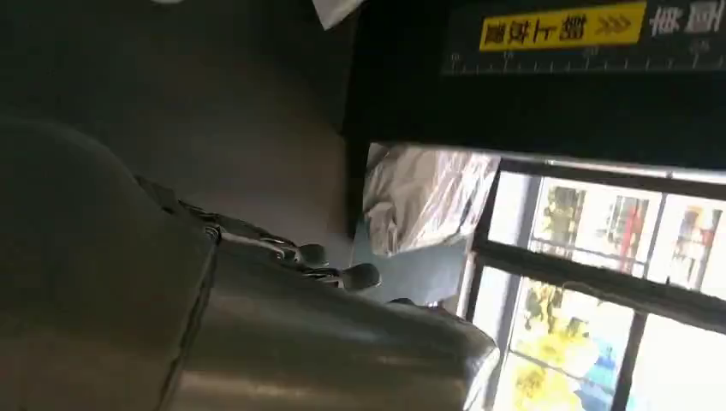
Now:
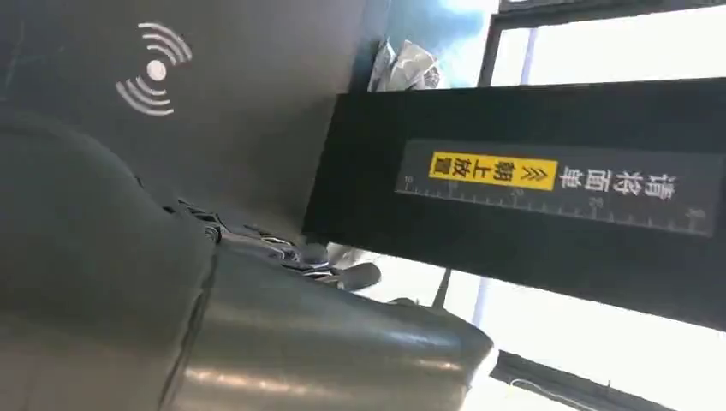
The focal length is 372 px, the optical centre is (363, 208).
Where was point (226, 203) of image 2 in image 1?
[258, 104]
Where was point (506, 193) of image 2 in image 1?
[576, 54]
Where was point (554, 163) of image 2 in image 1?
[641, 6]
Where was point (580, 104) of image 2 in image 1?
out of view
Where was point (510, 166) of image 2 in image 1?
[581, 20]
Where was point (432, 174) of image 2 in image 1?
[483, 46]
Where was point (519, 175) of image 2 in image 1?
[593, 30]
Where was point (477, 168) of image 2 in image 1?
[538, 30]
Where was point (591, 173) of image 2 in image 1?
[694, 9]
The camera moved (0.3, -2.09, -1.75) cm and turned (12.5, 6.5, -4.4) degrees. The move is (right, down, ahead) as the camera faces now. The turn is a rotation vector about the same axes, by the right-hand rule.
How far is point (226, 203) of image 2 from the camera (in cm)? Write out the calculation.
In image 1: (258, 104)
Lens distortion: small
Corrected for the turn = (258, 104) rotated by (-12.5, -6.5, 4.4) degrees = (221, 176)
Disparity in y = 176 - 203 = -27 px
Pixels from centre = 176 - 208 = -32 px
Depth = (focal length · move down - pixels from centre · move ahead) / disparity = (372 · (-2.09) - (-32) · (-1.75)) / (-27) = (-777.48 - 56) / (-27) = -833.48 / (-27) = 30.9 cm
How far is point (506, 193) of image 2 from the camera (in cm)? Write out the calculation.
In image 1: (576, 54)
Lens distortion: small
Corrected for the turn = (576, 54) rotated by (-12.5, -6.5, 4.4) degrees = (520, 161)
Disparity in y = 161 - 193 = -32 px
Pixels from centre = 161 - 208 = -47 px
Depth = (focal length · move down - pixels from centre · move ahead) / disparity = (372 · (-2.09) - (-47) · (-1.75)) / (-32) = (-777.48 - 82.25) / (-32) = -859.73 / (-32) = 26.9 cm
